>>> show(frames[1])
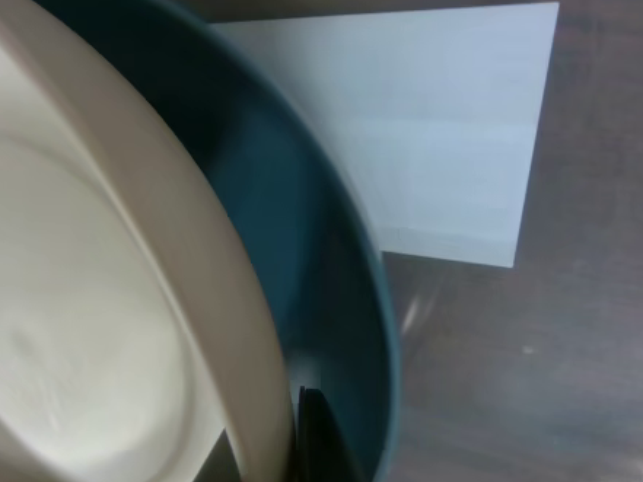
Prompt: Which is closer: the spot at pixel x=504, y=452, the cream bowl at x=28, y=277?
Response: The cream bowl at x=28, y=277.

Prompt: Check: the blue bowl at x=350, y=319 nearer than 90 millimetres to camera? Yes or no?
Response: No.

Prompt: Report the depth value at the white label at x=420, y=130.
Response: Approximately 145 millimetres.

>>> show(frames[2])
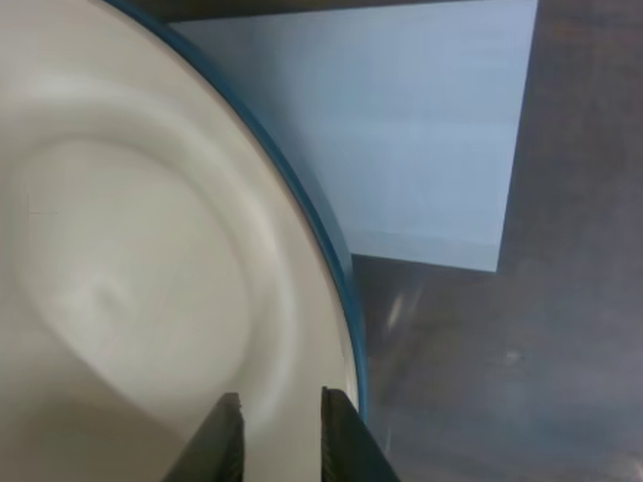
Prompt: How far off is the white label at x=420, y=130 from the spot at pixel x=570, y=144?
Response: Approximately 38 millimetres.

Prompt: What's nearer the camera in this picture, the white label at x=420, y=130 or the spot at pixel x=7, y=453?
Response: The white label at x=420, y=130.

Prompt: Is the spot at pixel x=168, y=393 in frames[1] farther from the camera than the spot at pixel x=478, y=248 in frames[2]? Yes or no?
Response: No.

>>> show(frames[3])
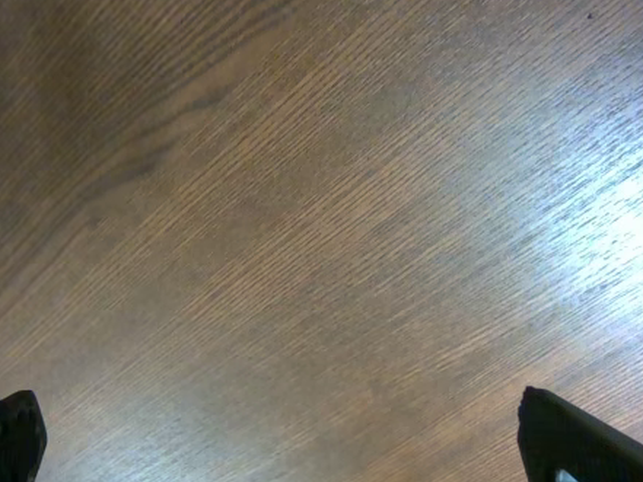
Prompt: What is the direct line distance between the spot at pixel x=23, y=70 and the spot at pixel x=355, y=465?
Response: Approximately 291 millimetres.

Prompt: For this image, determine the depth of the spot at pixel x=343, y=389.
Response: Approximately 280 millimetres.

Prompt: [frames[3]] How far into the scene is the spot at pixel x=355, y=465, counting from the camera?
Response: Approximately 299 millimetres.

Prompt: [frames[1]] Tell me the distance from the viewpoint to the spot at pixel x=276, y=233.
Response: Approximately 168 millimetres.

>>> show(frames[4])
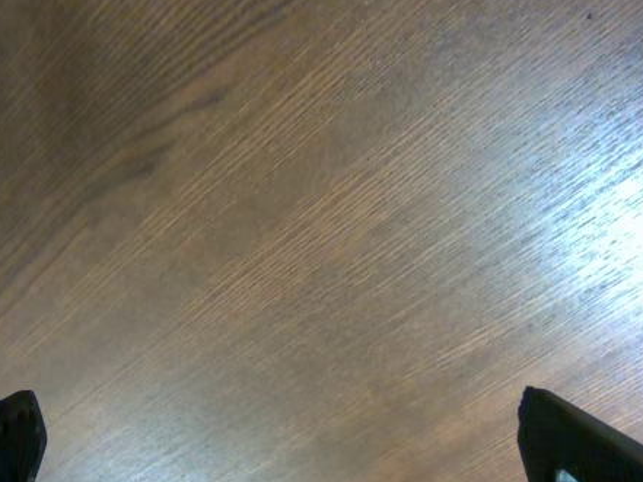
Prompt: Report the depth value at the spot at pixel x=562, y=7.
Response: Approximately 211 millimetres.

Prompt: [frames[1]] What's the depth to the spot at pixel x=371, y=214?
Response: Approximately 159 millimetres.

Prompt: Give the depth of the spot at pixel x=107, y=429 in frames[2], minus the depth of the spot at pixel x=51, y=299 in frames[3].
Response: -61 millimetres.

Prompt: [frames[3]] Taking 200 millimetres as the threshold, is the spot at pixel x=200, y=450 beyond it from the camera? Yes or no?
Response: Yes.

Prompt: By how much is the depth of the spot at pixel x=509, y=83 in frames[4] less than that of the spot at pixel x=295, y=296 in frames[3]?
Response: 36 millimetres.

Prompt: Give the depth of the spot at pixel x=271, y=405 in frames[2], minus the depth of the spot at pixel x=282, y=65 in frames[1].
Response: 23 millimetres.

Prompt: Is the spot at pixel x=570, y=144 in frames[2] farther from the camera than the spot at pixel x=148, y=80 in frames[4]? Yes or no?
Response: No.

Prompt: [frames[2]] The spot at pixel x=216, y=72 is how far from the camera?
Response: Approximately 145 millimetres.

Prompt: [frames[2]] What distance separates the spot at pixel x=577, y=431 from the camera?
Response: Approximately 157 millimetres.

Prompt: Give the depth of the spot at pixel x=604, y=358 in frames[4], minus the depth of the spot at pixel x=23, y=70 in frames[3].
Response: 57 millimetres.

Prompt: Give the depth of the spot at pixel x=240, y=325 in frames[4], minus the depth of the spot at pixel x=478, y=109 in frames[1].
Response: 126 millimetres.

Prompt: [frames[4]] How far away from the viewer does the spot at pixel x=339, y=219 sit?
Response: Approximately 244 millimetres.

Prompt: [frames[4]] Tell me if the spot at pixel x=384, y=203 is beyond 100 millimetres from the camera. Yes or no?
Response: Yes.

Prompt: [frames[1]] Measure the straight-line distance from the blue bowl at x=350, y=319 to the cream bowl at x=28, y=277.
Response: Approximately 106 millimetres.

